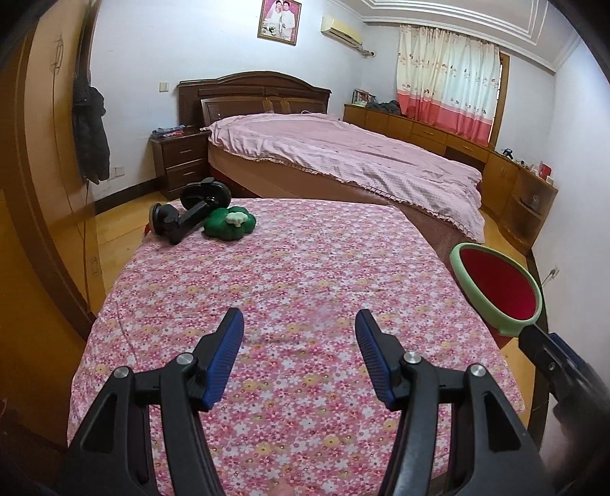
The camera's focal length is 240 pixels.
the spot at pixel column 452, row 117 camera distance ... 2.41 m
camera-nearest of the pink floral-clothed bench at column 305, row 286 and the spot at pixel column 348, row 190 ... the pink floral-clothed bench at column 305, row 286
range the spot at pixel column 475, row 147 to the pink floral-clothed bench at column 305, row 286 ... 3.18 m
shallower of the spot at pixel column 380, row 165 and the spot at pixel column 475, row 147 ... the spot at pixel column 380, row 165
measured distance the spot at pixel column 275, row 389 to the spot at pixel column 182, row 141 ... 1.85 m
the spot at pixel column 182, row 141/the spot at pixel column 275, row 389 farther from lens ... the spot at pixel column 182, row 141
